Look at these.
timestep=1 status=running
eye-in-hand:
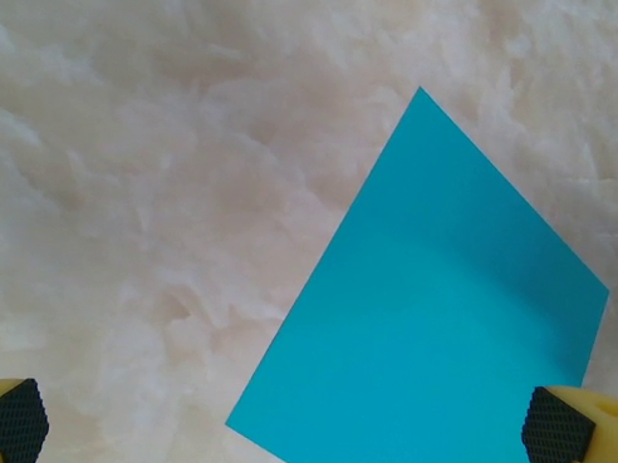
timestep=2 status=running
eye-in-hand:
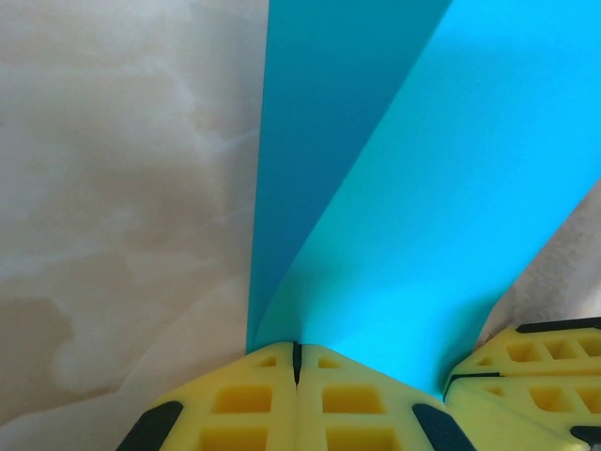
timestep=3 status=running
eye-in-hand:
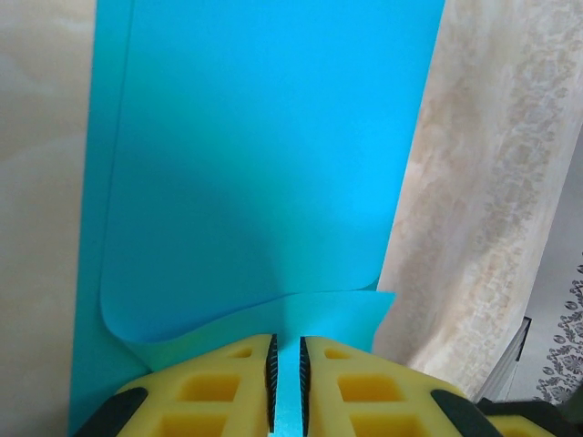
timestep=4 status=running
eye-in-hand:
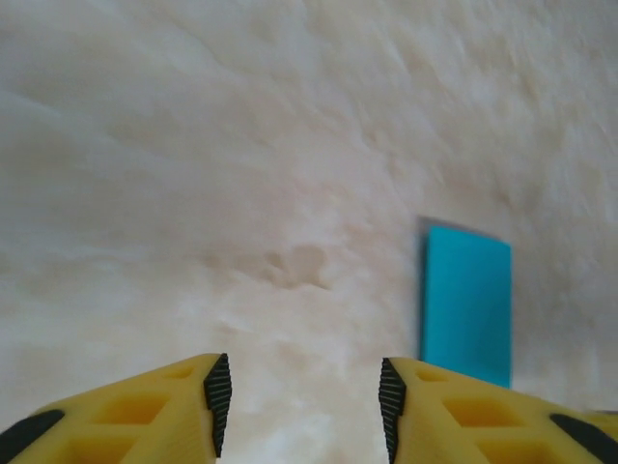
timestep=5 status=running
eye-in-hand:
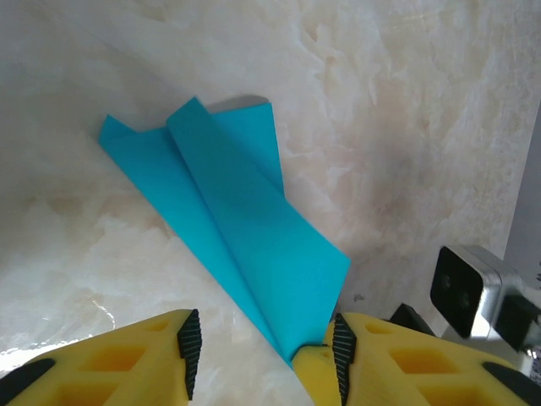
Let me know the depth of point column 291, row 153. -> 18.0 centimetres
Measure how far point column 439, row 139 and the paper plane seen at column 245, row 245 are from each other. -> 24.0 centimetres
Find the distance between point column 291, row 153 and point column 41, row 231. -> 11.9 centimetres
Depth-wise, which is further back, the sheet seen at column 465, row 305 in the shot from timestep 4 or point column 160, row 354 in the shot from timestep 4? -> The sheet seen at column 465, row 305 in the shot from timestep 4
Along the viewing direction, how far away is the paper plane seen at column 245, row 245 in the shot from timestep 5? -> 15.2 centimetres
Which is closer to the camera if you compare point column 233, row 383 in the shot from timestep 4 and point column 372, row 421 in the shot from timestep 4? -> Point column 233, row 383 in the shot from timestep 4
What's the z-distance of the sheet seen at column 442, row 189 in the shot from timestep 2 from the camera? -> 10.2 centimetres
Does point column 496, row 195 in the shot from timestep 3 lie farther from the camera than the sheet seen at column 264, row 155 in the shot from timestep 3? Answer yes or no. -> Yes
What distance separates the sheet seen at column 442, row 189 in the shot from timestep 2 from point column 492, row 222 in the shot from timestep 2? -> 3.5 centimetres
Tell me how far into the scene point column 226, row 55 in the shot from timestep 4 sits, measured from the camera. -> 21.9 centimetres
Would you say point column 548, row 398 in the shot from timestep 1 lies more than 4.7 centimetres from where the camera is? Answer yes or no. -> Yes
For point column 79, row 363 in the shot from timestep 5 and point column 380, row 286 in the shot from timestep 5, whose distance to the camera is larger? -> Point column 380, row 286 in the shot from timestep 5
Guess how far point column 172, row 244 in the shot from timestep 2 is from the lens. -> 7.0 centimetres
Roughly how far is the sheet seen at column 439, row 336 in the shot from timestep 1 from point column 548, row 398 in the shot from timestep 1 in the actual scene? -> 16.2 centimetres
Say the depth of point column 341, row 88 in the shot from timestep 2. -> 7.5 centimetres
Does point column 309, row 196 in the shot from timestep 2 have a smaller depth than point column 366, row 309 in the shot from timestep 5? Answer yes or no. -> Yes
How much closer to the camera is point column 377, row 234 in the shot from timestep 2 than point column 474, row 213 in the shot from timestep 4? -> 21.7 centimetres
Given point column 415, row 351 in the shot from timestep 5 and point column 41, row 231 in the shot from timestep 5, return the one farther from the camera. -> Point column 41, row 231 in the shot from timestep 5
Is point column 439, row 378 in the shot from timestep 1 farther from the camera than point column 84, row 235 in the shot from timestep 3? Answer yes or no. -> Yes
